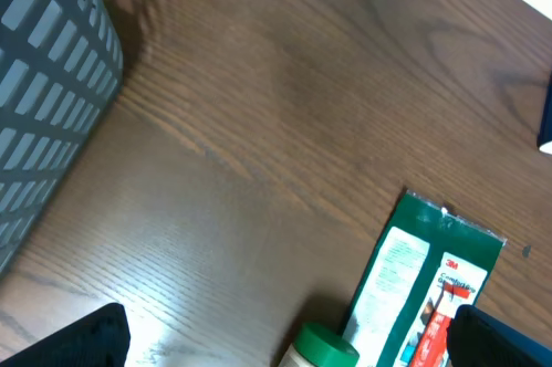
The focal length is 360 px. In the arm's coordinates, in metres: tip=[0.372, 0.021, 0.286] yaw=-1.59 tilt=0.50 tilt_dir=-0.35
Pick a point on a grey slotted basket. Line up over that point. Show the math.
Grey slotted basket: at (25, 56)
Going straight down, the gripper lands at: (236, 232)
Gap right in the picture ≈ -0.118 m
Gap up in the picture ≈ 0.108 m
Picture right, in the arm's axes = (cos(yaw), sin(yaw)) = (cos(-1.59), sin(-1.59)) = (-0.019, -1.000)
Picture up, in the arm's axes = (-sin(yaw), cos(yaw)) = (1.000, -0.019)
Move = gap right × picture right + gap up × picture up = -0.118 × (-0.019, -1.000) + 0.108 × (1.000, -0.019) = (0.110, 0.116) m
Goal = tip + move = (0.372, 0.021) + (0.110, 0.116) = (0.482, 0.137) m
Distance to move = √(0.110² + 0.116²) = 0.160 m
Lined up before the move (within 0.02 m)? 0.160 ≥ 0.02, so no
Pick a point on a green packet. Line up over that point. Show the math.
Green packet: at (436, 251)
Going straight down, the gripper lands at: (236, 232)
Gap right in the picture ≈ 0.226 m
Gap up in the picture ≈ -0.022 m
Picture right, in the arm's axes = (cos(yaw), sin(yaw)) = (cos(-1.59), sin(-1.59)) = (-0.019, -1.000)
Picture up, in the arm's axes = (-sin(yaw), cos(yaw)) = (1.000, -0.019)
Move = gap right × picture right + gap up × picture up = 0.226 × (-0.019, -1.000) + (-0.022) × (1.000, -0.019) = (-0.026, -0.226) m
Goal = tip + move = (0.372, 0.021) + (-0.026, -0.226) = (0.346, -0.205) m
Distance to move = √((-0.026)² + (-0.226)²) = 0.227 m
Lined up before the move (within 0.02 m)? 0.227 ≥ 0.02, so no
